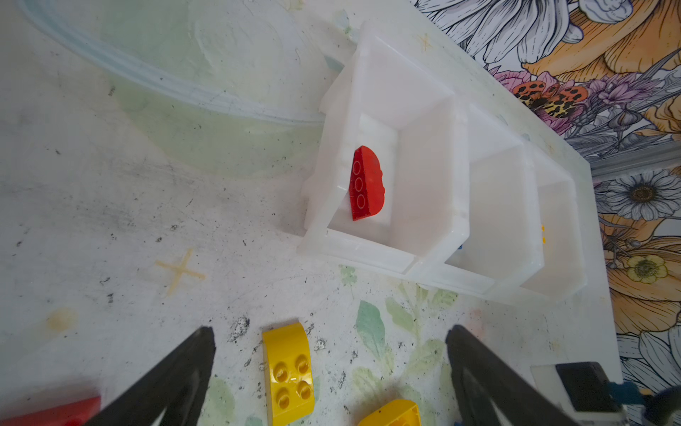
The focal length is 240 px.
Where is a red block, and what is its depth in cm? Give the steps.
Location: (367, 191)
Edges: (361, 146), (370, 215)
Size in the image = sqrt((370 - 361)^2 + (215 - 146)^2) = 70 px
Actual size ≈ 6.3 cm
Distance from the camera = focal length * actual size / size in the image = 240 * 6.3 / 70 = 21.6 cm
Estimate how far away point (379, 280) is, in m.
0.249
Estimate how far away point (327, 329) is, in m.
0.214
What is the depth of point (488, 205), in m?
0.302
